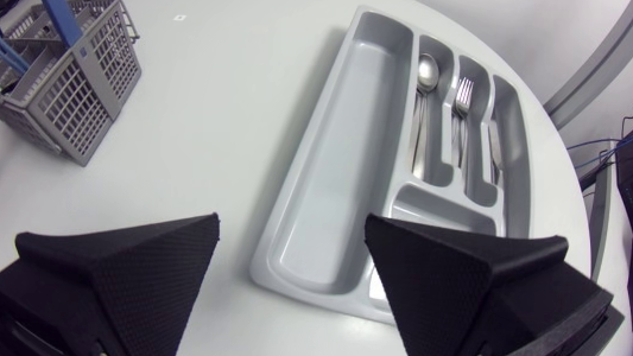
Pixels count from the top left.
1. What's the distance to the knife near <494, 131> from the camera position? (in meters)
0.341
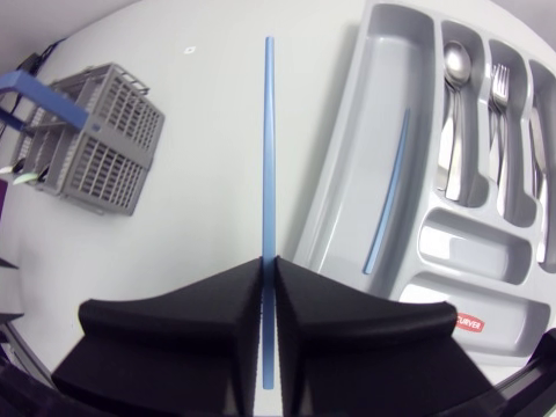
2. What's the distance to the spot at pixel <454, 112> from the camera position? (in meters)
0.230
